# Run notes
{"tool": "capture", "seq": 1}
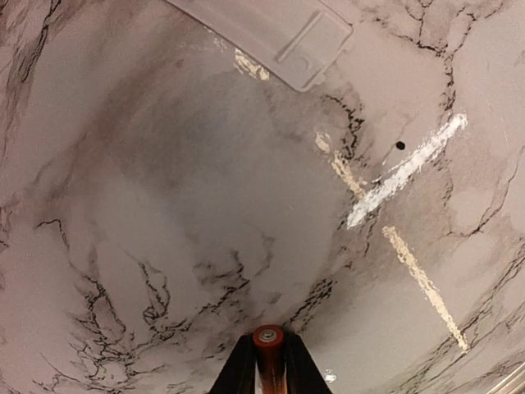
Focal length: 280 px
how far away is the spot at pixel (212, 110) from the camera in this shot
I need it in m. 0.068
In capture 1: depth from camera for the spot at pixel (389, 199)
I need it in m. 0.075
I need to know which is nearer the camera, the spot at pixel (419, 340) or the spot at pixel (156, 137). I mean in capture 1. spot at pixel (156, 137)
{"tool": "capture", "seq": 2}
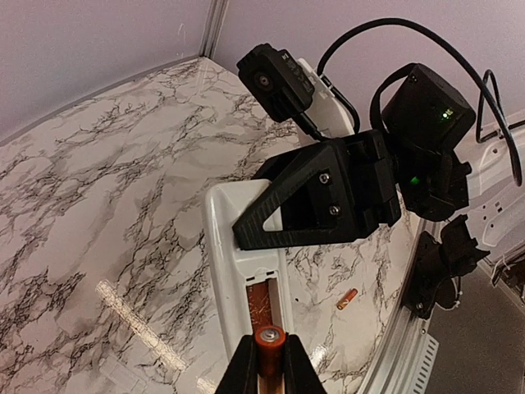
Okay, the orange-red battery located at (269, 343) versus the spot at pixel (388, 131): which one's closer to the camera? orange-red battery located at (269, 343)
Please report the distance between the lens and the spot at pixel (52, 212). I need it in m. 0.320
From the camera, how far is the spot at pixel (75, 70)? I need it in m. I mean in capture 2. 0.424
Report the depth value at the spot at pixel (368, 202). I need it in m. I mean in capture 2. 0.168
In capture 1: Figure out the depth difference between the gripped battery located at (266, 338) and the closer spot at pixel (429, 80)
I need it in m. 0.022
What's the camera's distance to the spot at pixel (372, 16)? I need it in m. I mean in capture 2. 0.456
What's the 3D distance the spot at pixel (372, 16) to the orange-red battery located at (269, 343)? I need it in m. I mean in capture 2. 0.610
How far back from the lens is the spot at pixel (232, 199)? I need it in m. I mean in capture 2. 0.151
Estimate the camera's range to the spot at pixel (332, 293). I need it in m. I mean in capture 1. 0.086
